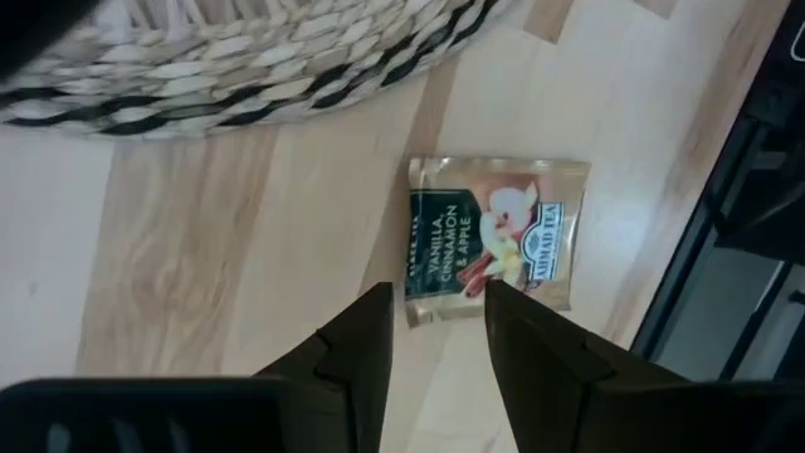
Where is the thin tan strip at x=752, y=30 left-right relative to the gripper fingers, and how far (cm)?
Right by 13.5 cm.

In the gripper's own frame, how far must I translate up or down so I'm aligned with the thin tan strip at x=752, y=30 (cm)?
Up by 7.6 cm.

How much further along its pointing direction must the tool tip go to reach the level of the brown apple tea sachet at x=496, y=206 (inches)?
2.3 in.

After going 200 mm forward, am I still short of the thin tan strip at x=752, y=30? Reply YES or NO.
NO.

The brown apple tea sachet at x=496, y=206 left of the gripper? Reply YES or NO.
NO.

